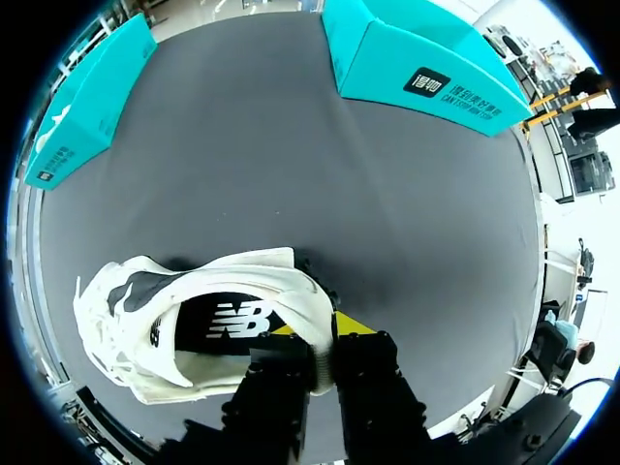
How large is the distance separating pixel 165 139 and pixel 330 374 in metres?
0.325

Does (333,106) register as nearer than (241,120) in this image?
No

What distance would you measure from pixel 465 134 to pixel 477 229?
18.4cm

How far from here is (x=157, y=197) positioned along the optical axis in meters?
0.192

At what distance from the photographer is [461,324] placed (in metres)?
0.270

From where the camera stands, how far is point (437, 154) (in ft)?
0.870

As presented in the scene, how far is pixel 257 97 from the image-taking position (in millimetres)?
218

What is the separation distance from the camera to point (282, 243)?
22.1 centimetres

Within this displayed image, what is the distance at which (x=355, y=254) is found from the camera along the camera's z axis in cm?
23.5

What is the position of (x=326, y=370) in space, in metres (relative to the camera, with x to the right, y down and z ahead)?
(0.001, 0.068, 0.089)

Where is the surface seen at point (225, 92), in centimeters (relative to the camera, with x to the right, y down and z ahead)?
(-14.2, -20.8, 20.9)

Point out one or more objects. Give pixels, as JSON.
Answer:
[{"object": "sneaker", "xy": [185, 321]}]

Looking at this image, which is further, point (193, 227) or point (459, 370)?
point (459, 370)

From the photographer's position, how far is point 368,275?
0.238m

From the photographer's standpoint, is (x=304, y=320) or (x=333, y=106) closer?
(x=304, y=320)

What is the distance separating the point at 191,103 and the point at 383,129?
0.932ft

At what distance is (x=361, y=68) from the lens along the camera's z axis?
179 millimetres
